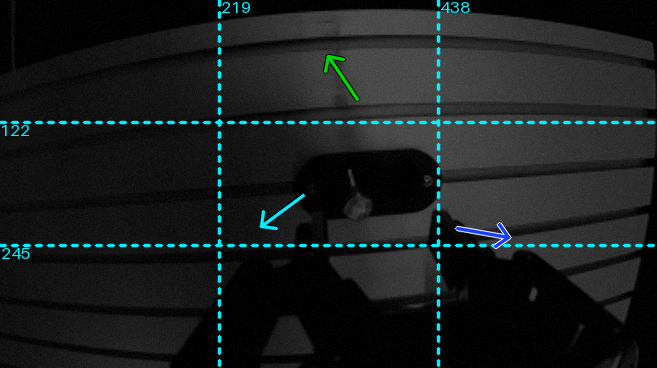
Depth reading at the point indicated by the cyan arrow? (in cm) approximately 27.4 cm
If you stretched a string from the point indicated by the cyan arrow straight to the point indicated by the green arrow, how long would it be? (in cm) approximately 13.1 cm
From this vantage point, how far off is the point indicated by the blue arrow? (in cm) approximately 28.0 cm
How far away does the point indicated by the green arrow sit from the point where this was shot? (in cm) approximately 24.9 cm
